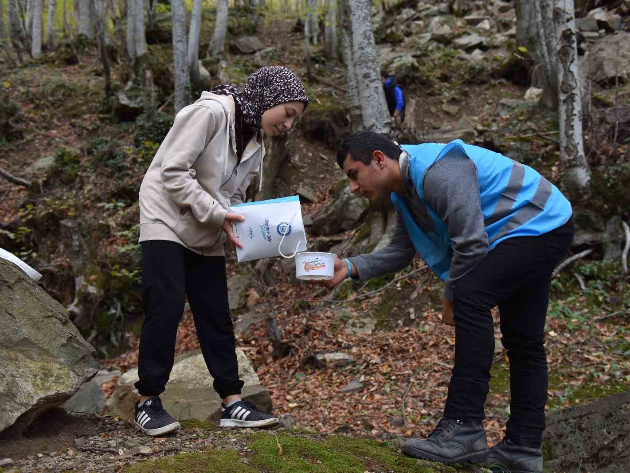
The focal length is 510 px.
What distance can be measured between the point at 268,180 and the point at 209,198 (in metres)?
6.17

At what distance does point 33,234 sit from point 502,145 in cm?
821

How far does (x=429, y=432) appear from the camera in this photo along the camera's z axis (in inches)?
170

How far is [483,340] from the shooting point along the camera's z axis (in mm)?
2472

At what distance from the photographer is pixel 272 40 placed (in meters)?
18.5

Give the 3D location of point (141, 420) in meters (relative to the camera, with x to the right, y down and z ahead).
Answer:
(-0.96, 1.02, 2.83)

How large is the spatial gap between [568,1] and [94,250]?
7563mm

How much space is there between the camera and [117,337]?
7.82 meters

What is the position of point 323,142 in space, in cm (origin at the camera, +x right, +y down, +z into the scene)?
(19, -206, 1115)

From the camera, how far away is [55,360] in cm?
276

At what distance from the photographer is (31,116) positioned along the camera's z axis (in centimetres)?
1331

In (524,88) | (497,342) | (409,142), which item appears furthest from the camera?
(524,88)

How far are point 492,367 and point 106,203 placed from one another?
7.79 metres

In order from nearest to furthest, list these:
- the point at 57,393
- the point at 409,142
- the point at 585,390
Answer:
the point at 57,393 → the point at 585,390 → the point at 409,142

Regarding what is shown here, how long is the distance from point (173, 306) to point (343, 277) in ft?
3.25

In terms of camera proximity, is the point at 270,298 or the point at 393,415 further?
the point at 270,298

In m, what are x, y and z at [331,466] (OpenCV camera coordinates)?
(0.08, 1.12, 2.49)

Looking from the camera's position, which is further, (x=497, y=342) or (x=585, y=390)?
(x=497, y=342)

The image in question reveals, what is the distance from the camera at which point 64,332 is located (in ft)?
9.52

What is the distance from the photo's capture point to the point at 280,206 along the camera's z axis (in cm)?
286

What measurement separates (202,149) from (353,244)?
186 inches

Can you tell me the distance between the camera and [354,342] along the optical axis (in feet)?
19.7

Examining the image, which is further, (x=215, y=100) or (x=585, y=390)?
(x=585, y=390)
